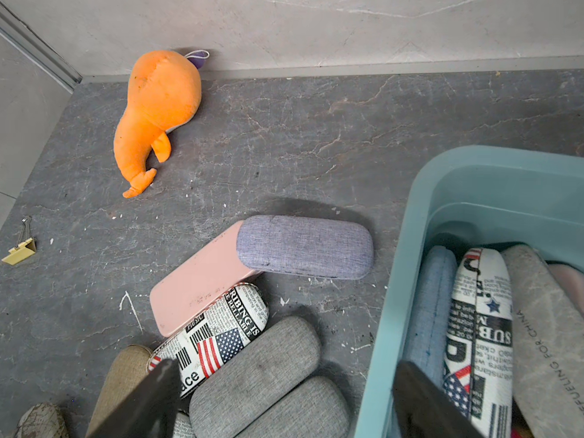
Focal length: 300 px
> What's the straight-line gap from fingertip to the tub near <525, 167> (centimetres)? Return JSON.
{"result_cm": 18.1}
